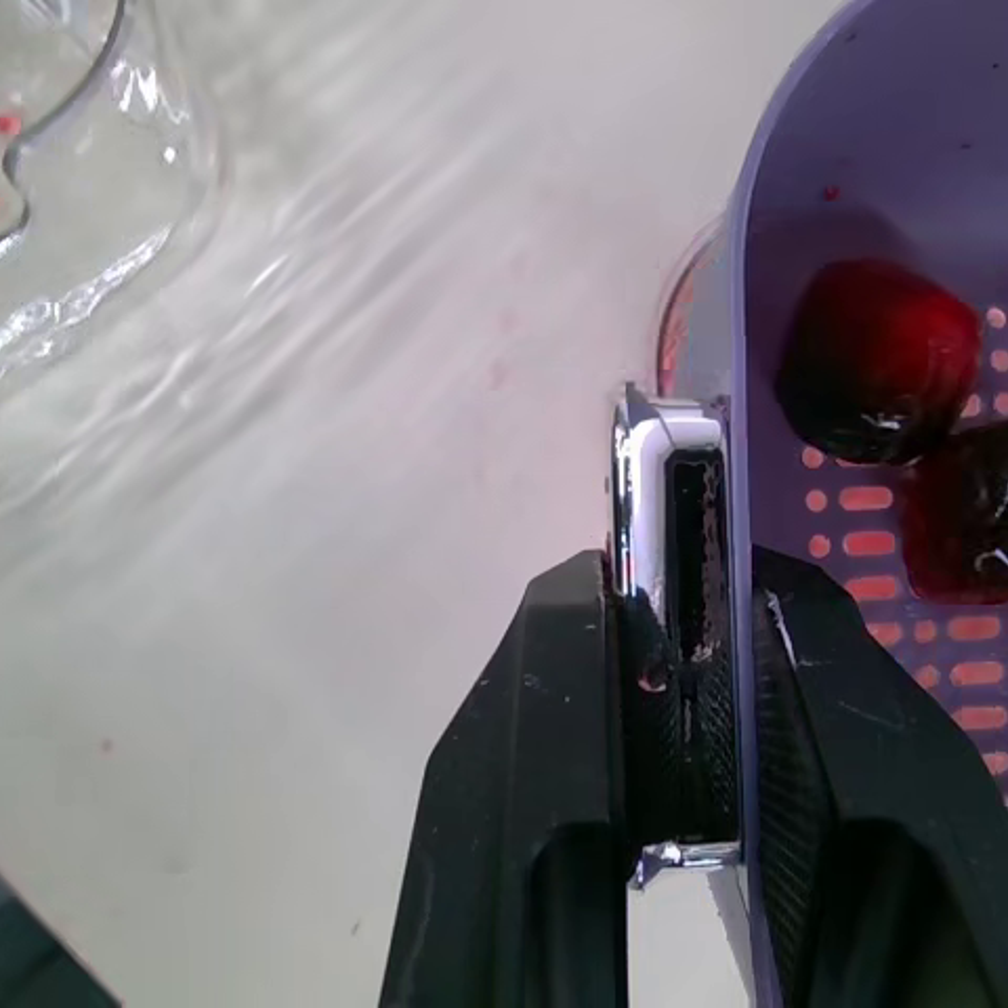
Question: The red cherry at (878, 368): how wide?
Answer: 2.7 cm.

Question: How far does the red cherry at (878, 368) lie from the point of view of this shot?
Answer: 11.7 cm.

